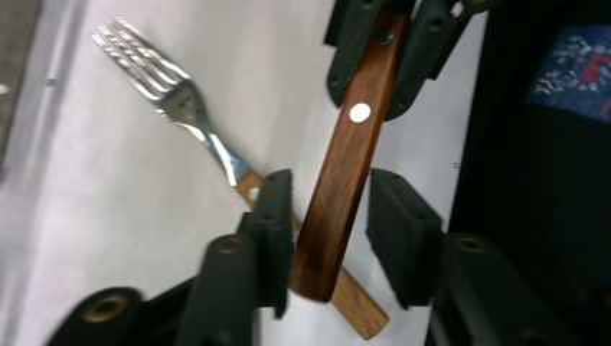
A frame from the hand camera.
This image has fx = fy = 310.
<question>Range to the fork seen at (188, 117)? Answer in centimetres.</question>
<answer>Roughly 16 centimetres from the viewpoint.</answer>
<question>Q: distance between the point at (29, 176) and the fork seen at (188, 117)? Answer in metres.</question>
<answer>They're about 0.10 metres apart.</answer>
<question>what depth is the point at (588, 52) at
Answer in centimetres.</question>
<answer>About 17 centimetres.</answer>
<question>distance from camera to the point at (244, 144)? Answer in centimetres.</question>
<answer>Close to 17 centimetres.</answer>
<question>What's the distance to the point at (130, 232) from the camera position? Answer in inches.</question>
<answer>7 inches.</answer>
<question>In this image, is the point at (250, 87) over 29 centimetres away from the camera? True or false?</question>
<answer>false</answer>
